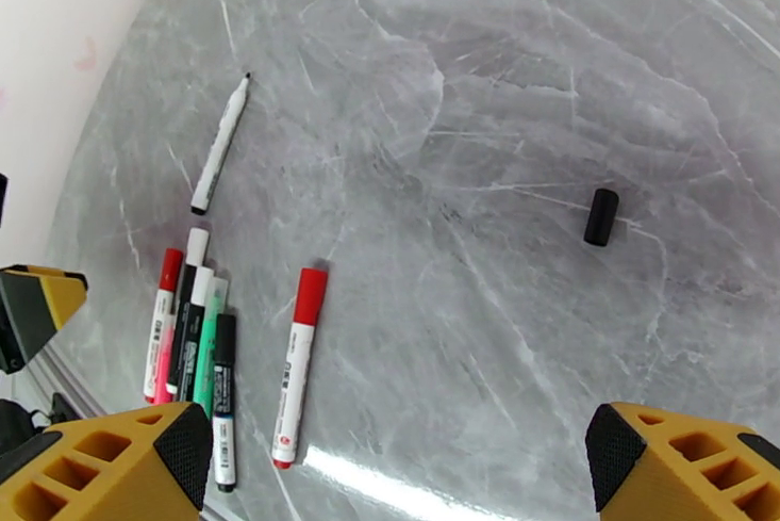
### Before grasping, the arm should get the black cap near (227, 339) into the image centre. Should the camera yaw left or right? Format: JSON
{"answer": "left"}

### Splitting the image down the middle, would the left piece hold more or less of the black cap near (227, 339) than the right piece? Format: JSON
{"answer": "more"}

